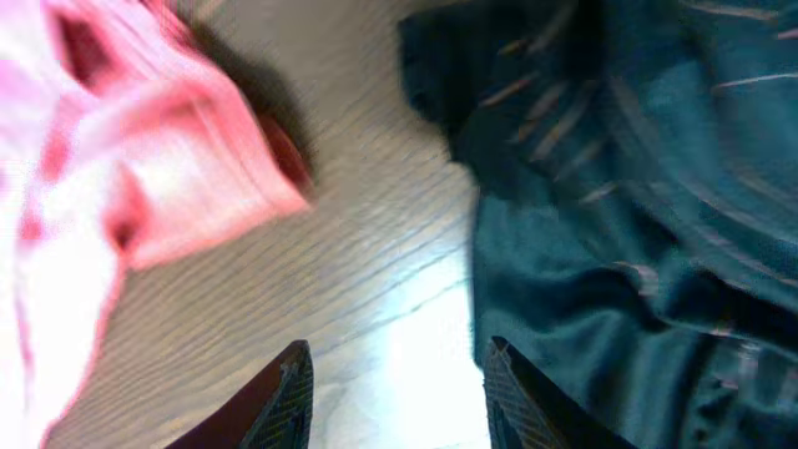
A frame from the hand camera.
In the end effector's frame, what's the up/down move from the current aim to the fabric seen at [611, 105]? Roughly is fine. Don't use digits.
Up: fifty-four millimetres
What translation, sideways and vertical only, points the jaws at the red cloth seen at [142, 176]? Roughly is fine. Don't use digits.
Left: one hundred twenty-three millimetres / up: eleven millimetres
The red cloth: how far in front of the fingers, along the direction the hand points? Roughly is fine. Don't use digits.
One hundred thirteen millimetres
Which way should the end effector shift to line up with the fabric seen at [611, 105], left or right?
Right
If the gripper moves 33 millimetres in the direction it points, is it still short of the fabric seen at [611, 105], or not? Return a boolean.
True
